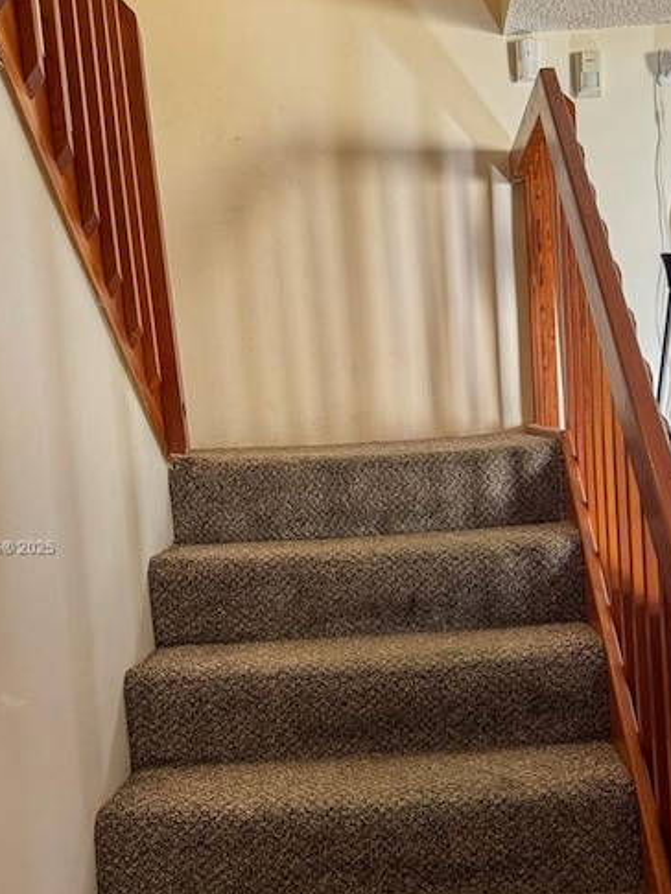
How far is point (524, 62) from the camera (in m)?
2.84
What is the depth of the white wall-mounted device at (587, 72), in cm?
285.7
